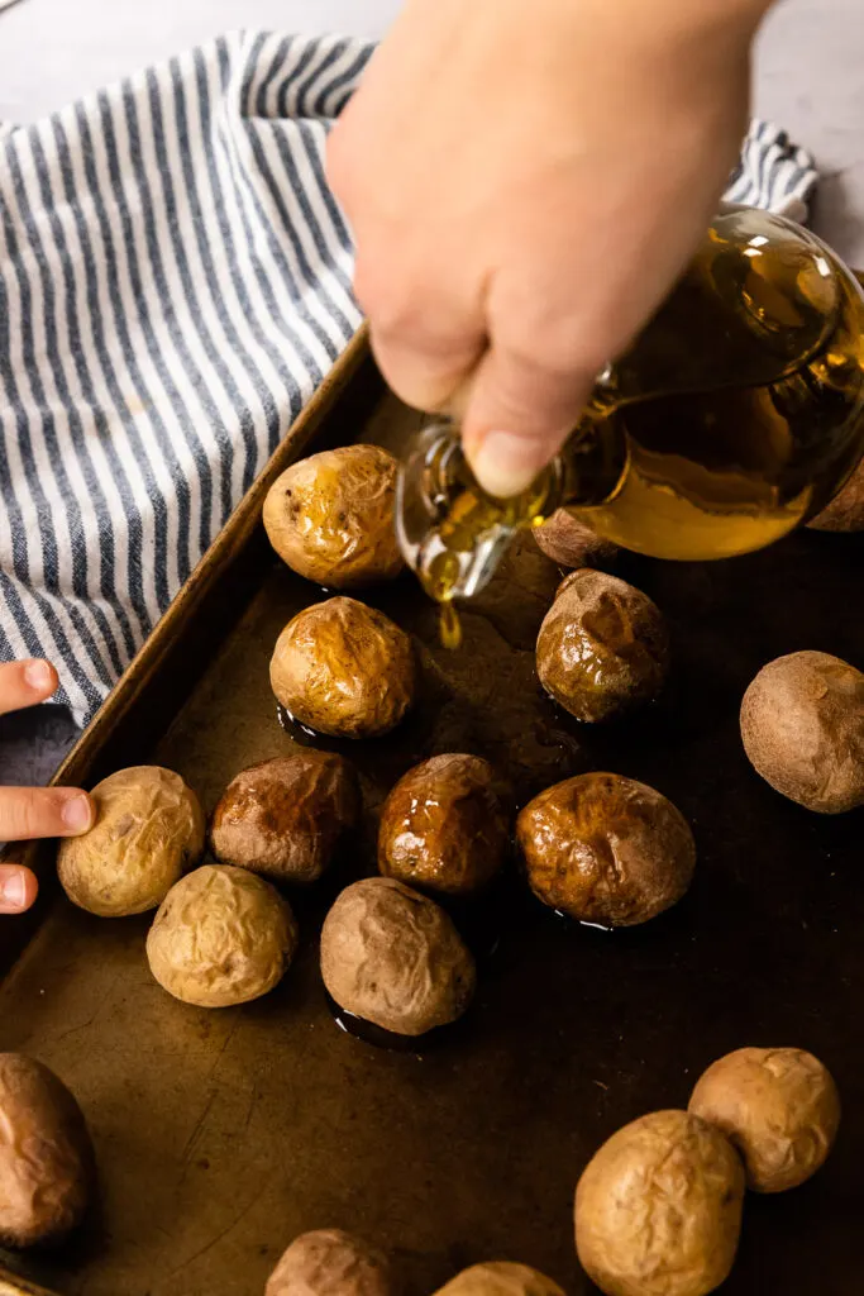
required jaw opening for the potato at (x=605, y=849) (millimetres): 40
the potato at (x=605, y=849) observed depth (millimetres): 521
